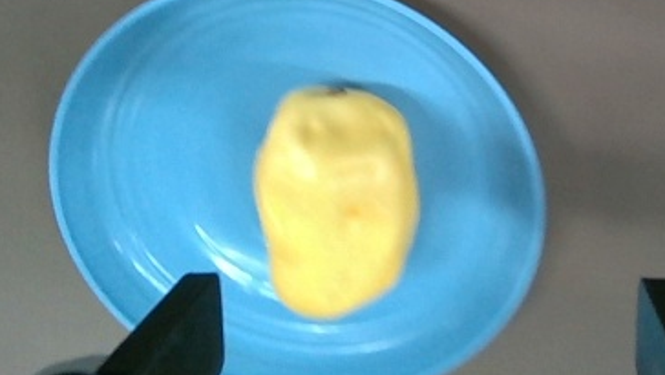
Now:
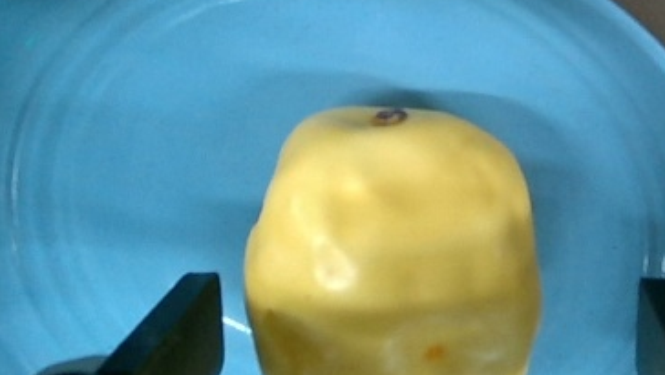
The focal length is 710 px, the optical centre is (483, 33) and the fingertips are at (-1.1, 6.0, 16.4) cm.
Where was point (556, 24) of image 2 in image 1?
[430, 47]
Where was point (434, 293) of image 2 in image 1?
[354, 180]
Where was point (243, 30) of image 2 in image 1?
[255, 44]
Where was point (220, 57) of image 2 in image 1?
[242, 59]
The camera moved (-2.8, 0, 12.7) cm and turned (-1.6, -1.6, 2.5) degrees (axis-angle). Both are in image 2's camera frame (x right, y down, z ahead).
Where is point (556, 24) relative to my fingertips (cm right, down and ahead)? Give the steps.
Same point in image 1: (430, 47)
Lens distortion: small
With the camera's turn undone = (430, 47) rotated by (1.6, 1.6, -2.5) degrees = (450, 29)
Shift in x = 450 − 556 = -106 px
Pixels from centre = 450 − 483 = -33 px
Depth = (focal length × move right − pixels from centre × move ahead) / shift = (710 × (-2.8) − (-33) × 12.7) / (-106) = (-1988 − (-419.1)) / (-106) = -1568.9 / (-106) = 14.8 cm
Right of the camera = (x − centre x) × depth / focal length = (556 − 483) × 14.8 / 710 = 1.5 cm
Down from the camera = (y − centre y) × depth / focal length = (24 − 33) × 14.8 / 710 = -0.2 cm
Offset = (right, down, depth) − fingertips = (1.5, -0.2, 14.8) − (-1.1, 6.0, 16.4) = (2.6, -6.2, -1.6) cm
Between the fingers? no
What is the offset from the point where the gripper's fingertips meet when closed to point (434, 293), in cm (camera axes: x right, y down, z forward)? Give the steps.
Same point in image 1: (354, 180)
Lens distortion: small
With the camera's turn undone = (354, 180) rotated by (1.6, 1.6, -2.5) degrees = (381, 164)
Shift in y = 164 − 293 = -129 px
Pixels from centre = 164 − 33 = 131 px
Depth = (focal length × move down − pixels from centre × move ahead) / shift = (710 × 0 − 131 × 12.7) / (-129) = (0 − 1663.7) / (-129) = -1663.7 / (-129) = 12.9 cm
Right of the camera = (x − centre x) × depth / focal length = (434 − 483) × 12.9 / 710 = -0.9 cm
Down from the camera = (y − centre y) × depth / focal length = (293 − 33) × 12.9 / 710 = 4.7 cm
Offset = (right, down, depth) − fingertips = (-0.9, 4.7, 12.9) − (-1.1, 6.0, 16.4) = (0.2, -1.3, -3.5) cm
Between the fingers? maybe
